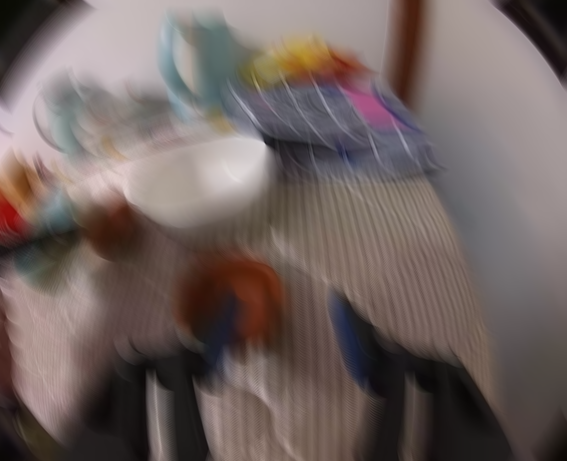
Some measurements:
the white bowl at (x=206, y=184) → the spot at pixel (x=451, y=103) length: 17.4 inches.
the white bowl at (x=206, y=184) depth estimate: 8.2 inches.
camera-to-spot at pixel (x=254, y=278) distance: 5.8 inches.
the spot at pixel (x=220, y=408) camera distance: 4.4 inches.
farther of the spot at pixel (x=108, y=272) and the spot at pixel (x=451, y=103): The spot at pixel (x=451, y=103).
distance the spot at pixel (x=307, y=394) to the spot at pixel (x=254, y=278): 3.5 inches.
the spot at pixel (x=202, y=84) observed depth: 11.0 inches.
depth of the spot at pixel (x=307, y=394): 4.7 inches.
